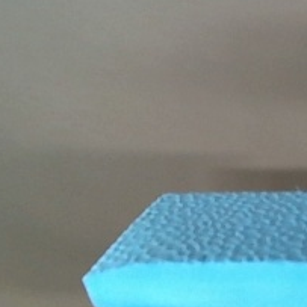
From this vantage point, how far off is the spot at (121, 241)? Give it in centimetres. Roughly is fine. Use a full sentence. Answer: The spot at (121, 241) lies at roughly 16 centimetres from the camera.
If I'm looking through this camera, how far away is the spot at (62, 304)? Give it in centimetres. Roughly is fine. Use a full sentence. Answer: In camera coordinates, the spot at (62, 304) has a depth of 28 centimetres.
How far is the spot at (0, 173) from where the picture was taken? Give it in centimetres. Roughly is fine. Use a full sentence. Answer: The estimated depth of the spot at (0, 173) from the camera is 26 centimetres.
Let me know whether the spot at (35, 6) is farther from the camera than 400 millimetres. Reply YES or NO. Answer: NO
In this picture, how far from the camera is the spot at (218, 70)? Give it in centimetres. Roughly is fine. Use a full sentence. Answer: The distance between the lens and the spot at (218, 70) is 23 centimetres.
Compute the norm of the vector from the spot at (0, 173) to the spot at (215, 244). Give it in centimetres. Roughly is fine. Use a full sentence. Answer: Measured point to point, the spot at (0, 173) and the spot at (215, 244) are 14 centimetres apart.
